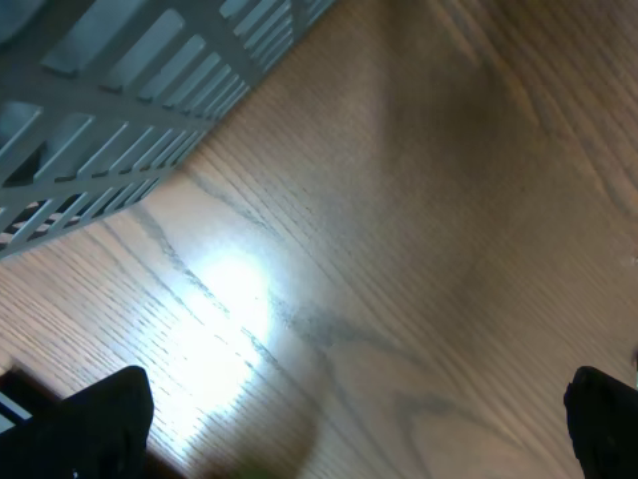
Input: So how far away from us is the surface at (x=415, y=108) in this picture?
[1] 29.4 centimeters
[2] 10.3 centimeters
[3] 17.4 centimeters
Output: [1] 29.4 centimeters
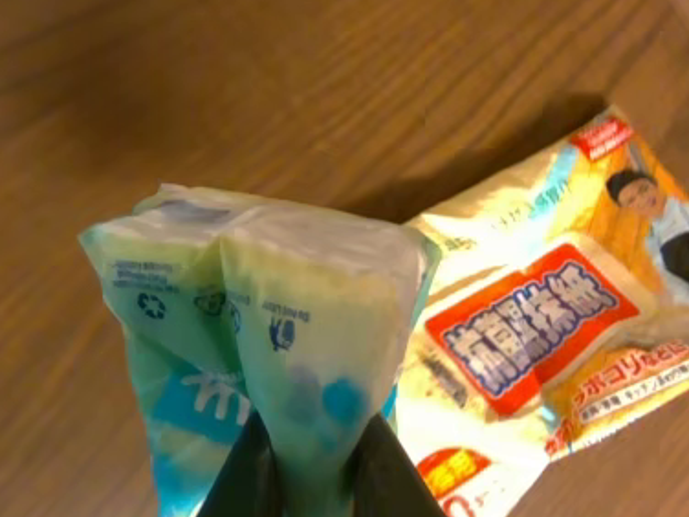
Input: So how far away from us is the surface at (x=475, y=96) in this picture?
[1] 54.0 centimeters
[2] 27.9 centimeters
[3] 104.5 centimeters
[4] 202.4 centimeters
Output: [2] 27.9 centimeters
